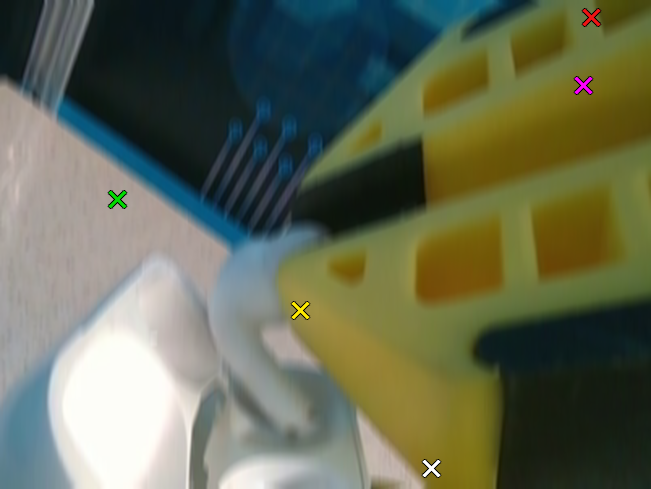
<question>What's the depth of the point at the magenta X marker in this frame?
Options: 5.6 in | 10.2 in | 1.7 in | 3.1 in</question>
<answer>3.1 in</answer>
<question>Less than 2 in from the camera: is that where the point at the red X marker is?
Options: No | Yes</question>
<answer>No</answer>
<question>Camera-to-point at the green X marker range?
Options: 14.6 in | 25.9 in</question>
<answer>25.9 in</answer>
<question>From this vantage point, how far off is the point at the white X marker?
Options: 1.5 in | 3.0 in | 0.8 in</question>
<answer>3.0 in</answer>
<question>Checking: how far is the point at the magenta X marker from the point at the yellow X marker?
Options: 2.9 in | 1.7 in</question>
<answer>1.7 in</answer>
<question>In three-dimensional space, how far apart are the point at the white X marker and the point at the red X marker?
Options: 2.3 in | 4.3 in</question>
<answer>2.3 in</answer>
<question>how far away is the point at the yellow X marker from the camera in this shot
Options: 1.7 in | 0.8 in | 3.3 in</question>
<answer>3.3 in</answer>
